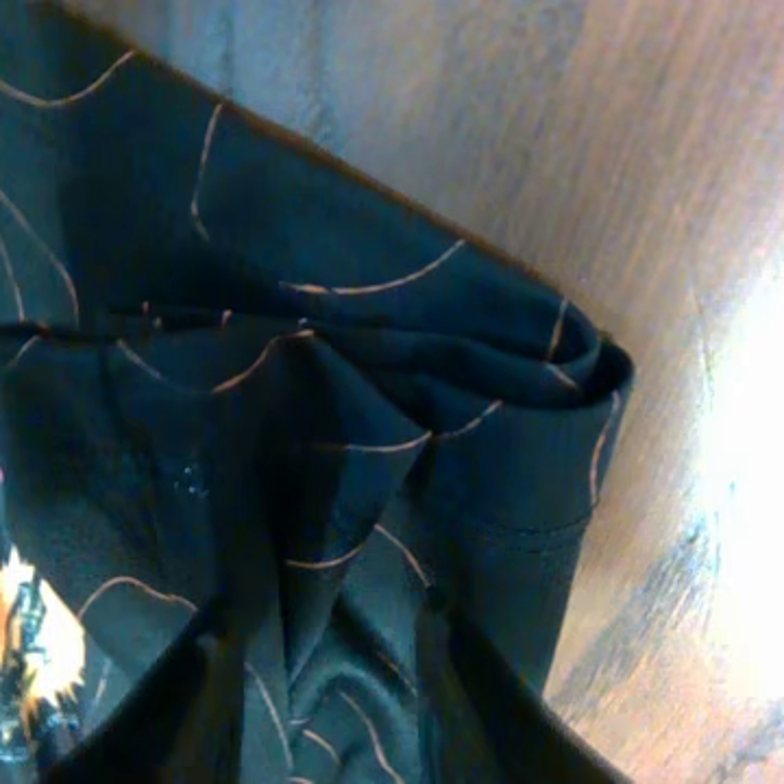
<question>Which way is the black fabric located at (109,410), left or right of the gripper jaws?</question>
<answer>left</answer>
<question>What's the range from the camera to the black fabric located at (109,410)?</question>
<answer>9.0 cm</answer>
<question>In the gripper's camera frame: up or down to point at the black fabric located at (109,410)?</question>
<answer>up</answer>
